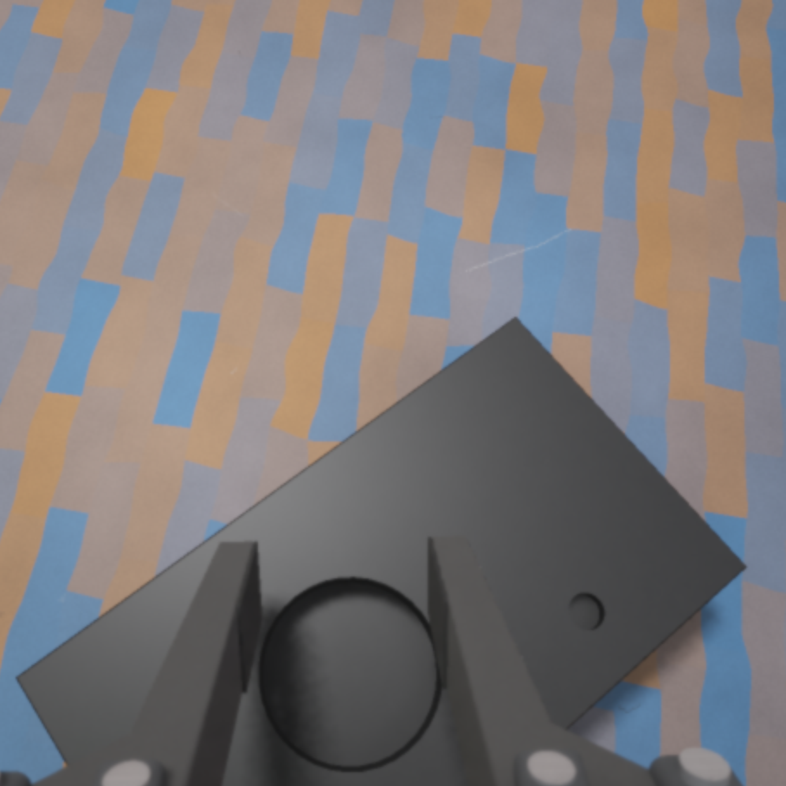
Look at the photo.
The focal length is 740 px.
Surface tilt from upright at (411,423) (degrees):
90°
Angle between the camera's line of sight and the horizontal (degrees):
68°
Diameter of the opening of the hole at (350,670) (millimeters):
38 millimeters
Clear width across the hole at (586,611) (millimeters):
8 millimeters
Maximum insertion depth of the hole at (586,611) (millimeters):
3 millimeters
